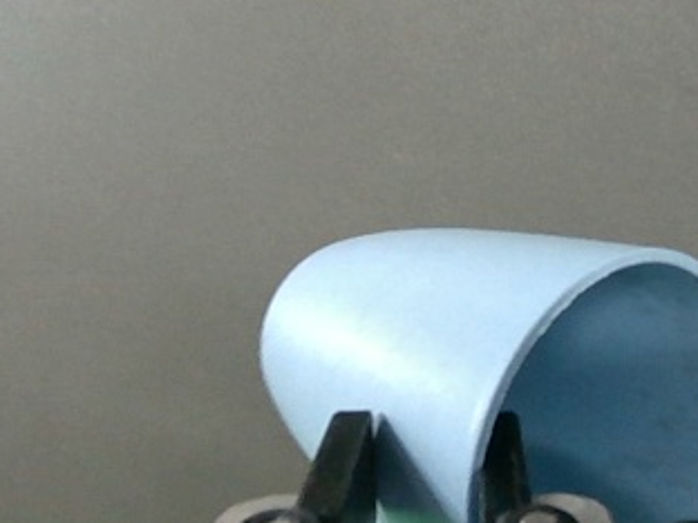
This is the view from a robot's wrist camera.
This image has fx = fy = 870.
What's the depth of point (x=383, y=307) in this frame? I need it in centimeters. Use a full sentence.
The distance between the lens and point (x=383, y=307) is 16.9 centimeters.
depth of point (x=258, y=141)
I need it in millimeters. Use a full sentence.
Relative to the camera, point (x=258, y=141) sits at a depth of 296 millimeters.
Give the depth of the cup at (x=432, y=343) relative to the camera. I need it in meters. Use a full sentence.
The camera sees the cup at (x=432, y=343) at a depth of 0.153 meters.
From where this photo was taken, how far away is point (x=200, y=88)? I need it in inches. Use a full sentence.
Seen from the camera, point (x=200, y=88) lies at a depth of 12.3 inches.
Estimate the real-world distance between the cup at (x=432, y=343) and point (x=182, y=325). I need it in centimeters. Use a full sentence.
The 3D distance between the cup at (x=432, y=343) and point (x=182, y=325) comes to 18.7 centimeters.
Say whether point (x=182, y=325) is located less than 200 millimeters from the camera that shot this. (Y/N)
N
